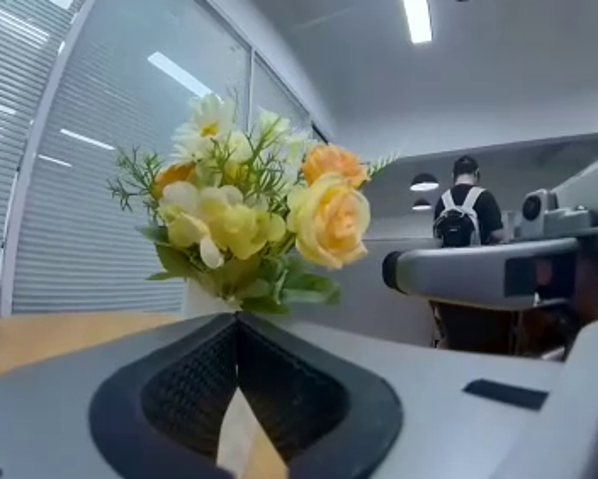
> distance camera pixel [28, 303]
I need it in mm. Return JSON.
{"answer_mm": 474}
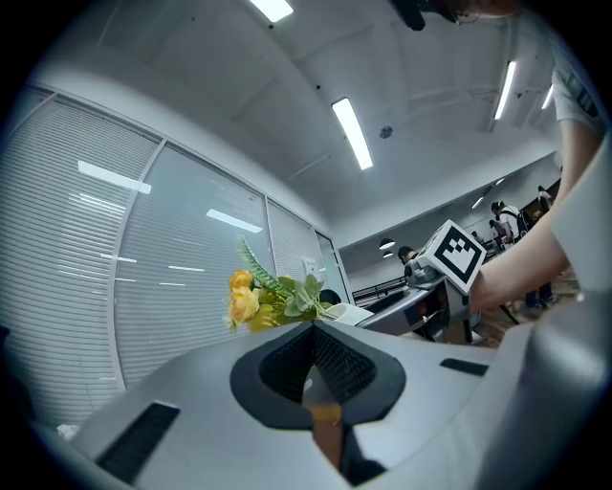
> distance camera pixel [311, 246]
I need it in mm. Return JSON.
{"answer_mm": 2122}
